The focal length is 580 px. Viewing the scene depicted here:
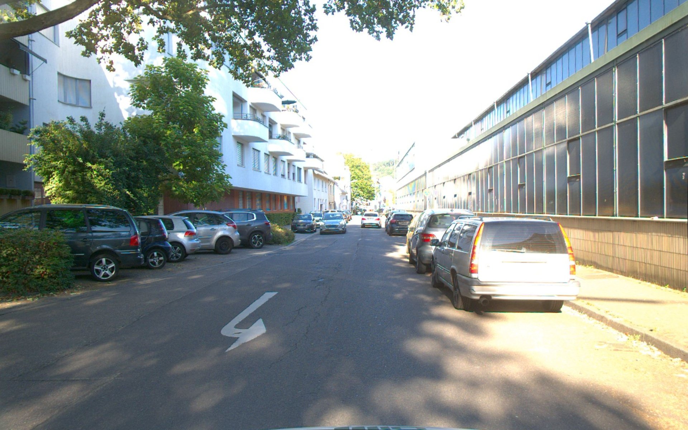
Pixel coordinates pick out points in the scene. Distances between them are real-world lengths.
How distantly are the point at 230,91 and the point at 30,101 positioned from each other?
40.1 ft

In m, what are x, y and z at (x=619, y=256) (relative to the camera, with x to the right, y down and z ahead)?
(5.67, 0.89, 12.15)

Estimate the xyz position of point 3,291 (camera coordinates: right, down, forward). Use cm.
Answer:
(-660, 146, 1104)

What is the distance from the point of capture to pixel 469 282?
840cm

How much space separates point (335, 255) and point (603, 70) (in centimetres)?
1026

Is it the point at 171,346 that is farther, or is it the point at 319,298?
the point at 319,298

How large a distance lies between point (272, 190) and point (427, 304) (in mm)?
41693

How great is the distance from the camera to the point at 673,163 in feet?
33.3

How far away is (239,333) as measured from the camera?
7147 mm

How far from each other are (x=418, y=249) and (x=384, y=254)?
5778 mm

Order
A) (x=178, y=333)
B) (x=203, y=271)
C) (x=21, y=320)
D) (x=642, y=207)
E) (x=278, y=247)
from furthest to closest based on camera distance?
(x=278, y=247), (x=203, y=271), (x=642, y=207), (x=21, y=320), (x=178, y=333)

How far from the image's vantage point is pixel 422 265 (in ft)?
47.1

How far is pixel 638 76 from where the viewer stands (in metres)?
11.3

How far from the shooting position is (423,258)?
14.2m

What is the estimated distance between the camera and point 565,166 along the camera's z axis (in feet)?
51.6

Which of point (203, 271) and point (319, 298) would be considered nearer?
point (319, 298)

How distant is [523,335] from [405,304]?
8.13 ft

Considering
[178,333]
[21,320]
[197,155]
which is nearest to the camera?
[178,333]

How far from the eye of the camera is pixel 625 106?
11961mm

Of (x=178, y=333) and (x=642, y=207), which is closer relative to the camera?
(x=178, y=333)

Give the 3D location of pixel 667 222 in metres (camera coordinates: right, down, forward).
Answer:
(5.60, 0.18, 10.20)

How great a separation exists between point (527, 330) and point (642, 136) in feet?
19.3

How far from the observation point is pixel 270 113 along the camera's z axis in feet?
162
